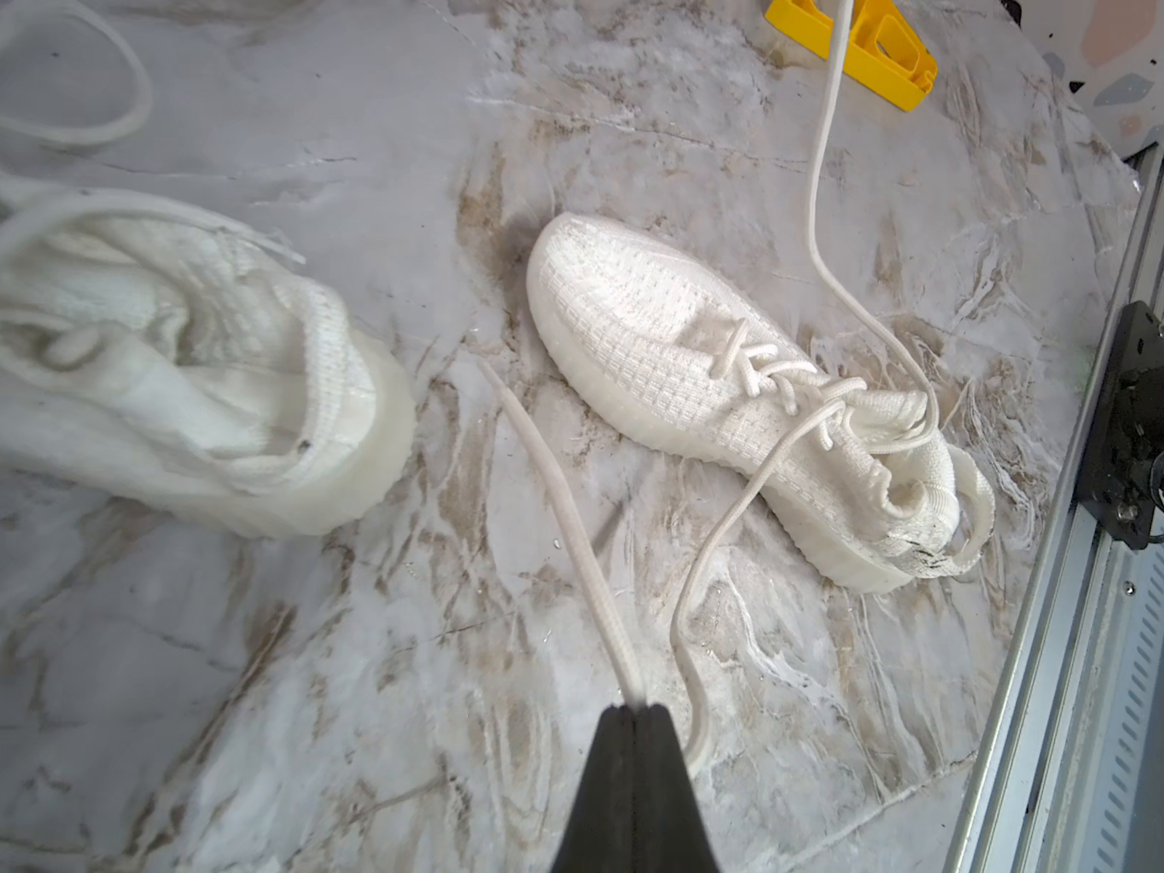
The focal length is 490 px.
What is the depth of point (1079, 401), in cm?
37.8
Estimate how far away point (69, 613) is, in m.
0.155
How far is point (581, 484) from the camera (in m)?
0.223
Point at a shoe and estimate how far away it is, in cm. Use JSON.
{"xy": [161, 371], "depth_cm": 12.2}
